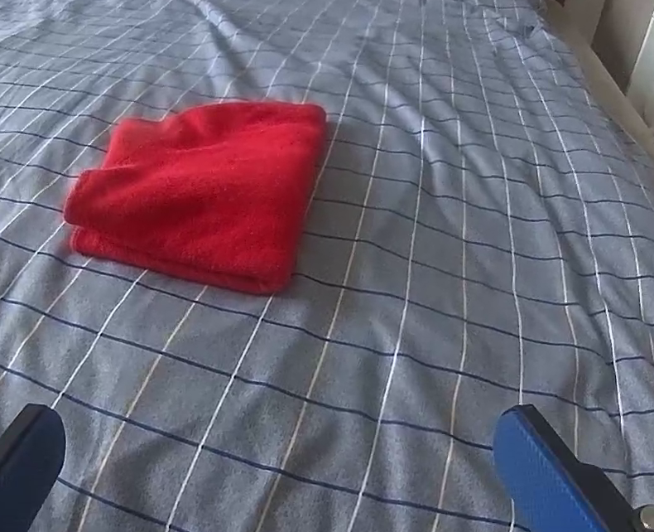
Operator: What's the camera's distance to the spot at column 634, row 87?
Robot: 143.9 cm.
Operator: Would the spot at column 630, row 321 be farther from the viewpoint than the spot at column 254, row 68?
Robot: No.
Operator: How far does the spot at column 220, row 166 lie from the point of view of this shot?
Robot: 41.9 cm.
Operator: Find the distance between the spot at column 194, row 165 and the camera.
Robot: 41.9 cm.
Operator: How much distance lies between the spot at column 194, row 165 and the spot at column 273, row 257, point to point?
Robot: 12.1 cm.
